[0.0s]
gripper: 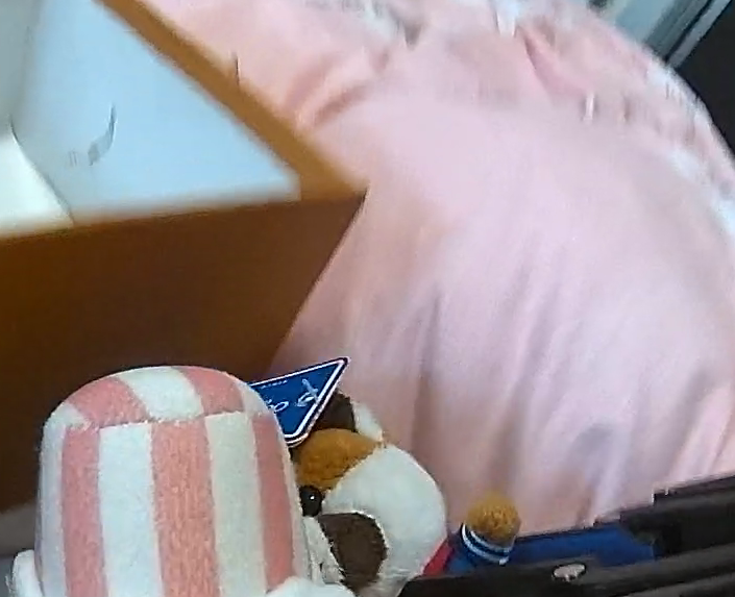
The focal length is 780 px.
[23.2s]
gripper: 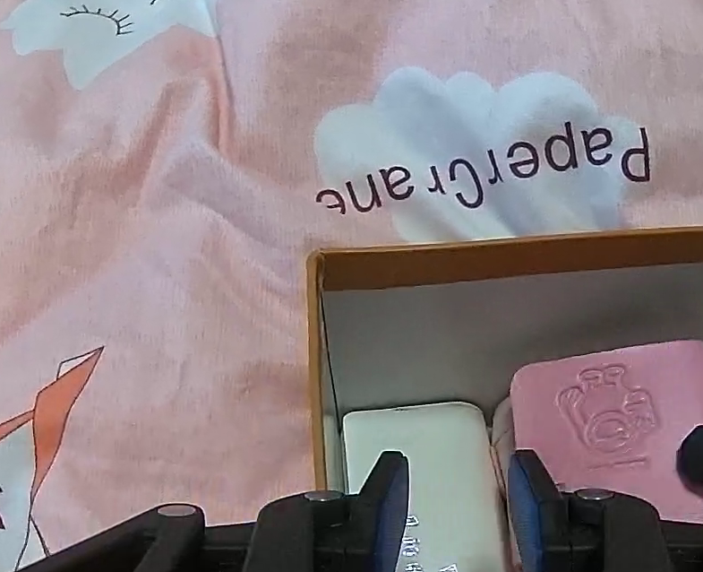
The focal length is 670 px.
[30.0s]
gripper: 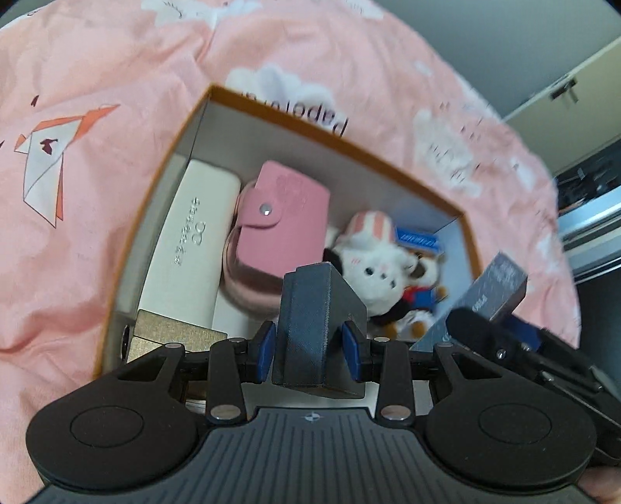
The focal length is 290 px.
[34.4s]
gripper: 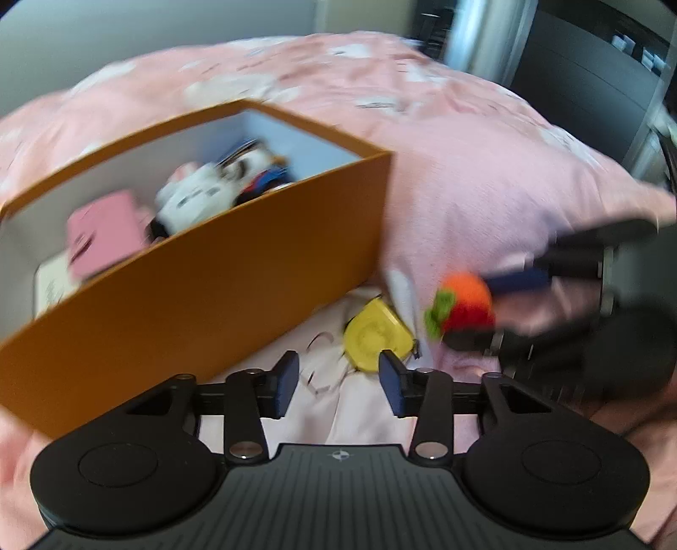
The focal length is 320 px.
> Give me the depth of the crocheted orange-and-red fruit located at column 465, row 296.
192 millimetres.
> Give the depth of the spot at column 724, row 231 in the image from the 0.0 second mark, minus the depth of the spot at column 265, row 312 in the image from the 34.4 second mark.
186 millimetres.
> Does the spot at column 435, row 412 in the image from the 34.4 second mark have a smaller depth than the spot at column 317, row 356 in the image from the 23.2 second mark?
Yep.
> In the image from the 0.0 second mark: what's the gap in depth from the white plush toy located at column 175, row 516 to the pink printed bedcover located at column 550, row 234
160 millimetres.
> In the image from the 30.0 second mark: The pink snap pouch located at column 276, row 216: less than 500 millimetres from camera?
Yep.
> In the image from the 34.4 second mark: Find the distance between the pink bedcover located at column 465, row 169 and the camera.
232 millimetres.
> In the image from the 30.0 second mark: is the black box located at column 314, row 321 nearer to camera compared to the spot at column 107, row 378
Nope.
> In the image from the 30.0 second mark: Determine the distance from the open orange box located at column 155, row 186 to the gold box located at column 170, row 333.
83 millimetres.
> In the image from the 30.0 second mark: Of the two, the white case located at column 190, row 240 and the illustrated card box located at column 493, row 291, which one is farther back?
The white case.
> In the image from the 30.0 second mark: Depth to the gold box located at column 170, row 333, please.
151 millimetres.
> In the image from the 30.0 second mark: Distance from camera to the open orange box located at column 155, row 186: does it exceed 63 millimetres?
Yep.
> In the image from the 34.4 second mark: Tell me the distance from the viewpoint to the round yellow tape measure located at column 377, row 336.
250 millimetres.
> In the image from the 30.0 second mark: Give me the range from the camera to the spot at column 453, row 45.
1258 millimetres.
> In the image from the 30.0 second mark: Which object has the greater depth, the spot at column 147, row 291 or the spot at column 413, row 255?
The spot at column 413, row 255.
